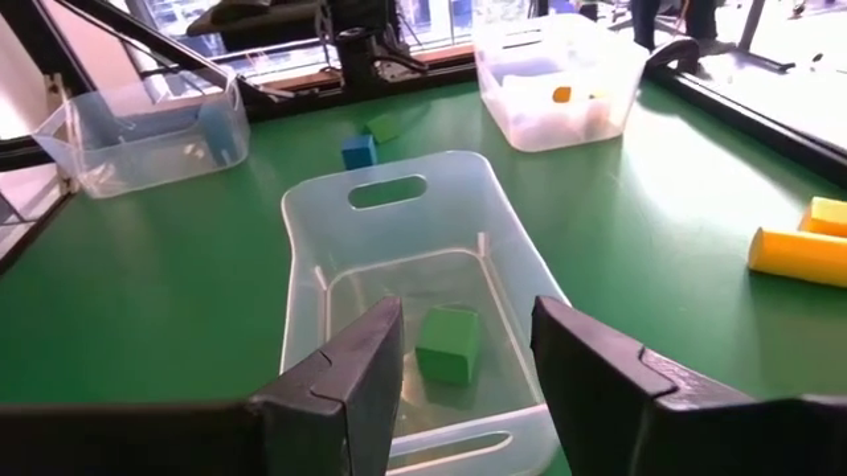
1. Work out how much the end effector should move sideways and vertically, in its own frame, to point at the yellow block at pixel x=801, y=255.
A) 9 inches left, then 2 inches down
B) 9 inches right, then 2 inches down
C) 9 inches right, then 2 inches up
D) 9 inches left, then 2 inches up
B
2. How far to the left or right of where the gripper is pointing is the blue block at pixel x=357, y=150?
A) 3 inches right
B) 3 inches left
B
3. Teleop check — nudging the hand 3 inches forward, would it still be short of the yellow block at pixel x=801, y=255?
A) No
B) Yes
B
